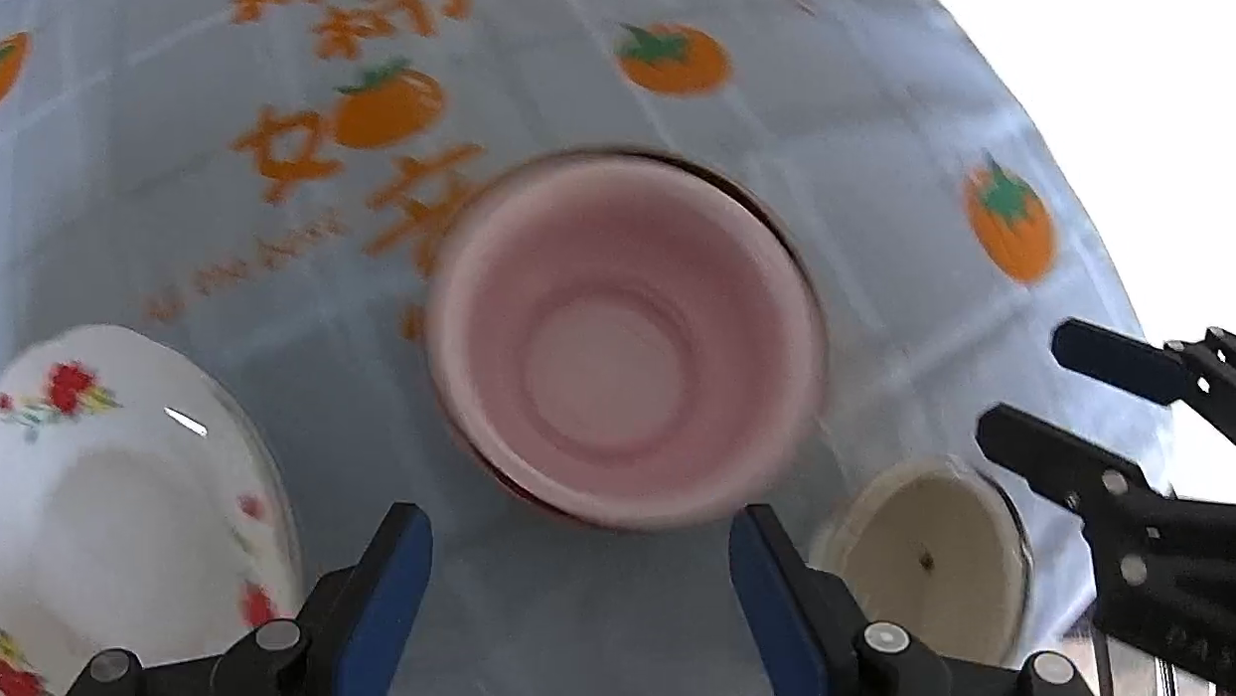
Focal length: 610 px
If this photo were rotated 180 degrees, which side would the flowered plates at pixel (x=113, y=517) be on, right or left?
right
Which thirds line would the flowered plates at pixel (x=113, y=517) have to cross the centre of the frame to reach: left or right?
right
